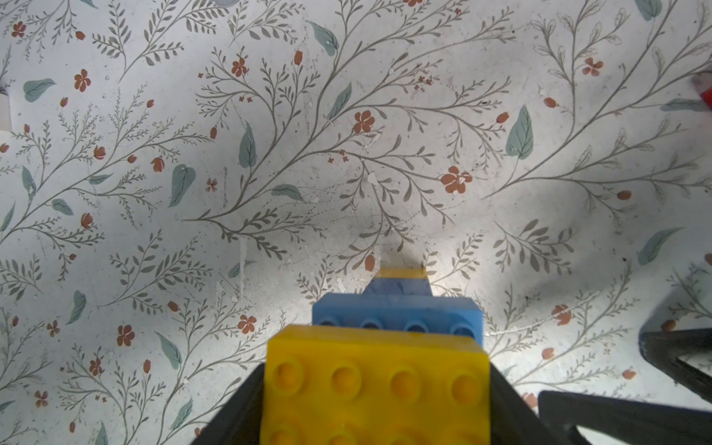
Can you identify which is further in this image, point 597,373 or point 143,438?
point 143,438

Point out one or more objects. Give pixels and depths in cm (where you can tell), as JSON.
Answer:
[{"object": "blue brick", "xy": [398, 315]}, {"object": "yellow toy brick", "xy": [377, 396], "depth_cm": 7.6}]

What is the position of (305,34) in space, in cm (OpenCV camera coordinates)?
(-3.7, -13.2, 21.7)

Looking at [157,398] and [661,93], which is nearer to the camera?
[661,93]

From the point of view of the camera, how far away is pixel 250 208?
226mm

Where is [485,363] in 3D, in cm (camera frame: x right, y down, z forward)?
(3.3, 3.4, 7.5)

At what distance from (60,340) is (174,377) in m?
0.107

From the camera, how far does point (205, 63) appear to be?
23.3 centimetres

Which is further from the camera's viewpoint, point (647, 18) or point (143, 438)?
point (143, 438)

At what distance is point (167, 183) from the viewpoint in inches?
9.42

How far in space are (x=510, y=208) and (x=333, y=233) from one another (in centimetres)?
12.2

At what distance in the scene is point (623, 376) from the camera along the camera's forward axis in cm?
17.8

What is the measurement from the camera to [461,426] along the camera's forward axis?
7.4 cm

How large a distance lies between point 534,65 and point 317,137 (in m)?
0.155

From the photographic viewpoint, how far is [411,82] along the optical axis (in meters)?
0.202

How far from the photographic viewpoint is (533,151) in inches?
7.38

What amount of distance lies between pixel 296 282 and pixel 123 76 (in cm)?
21.4

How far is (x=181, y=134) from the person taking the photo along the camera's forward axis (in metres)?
0.237
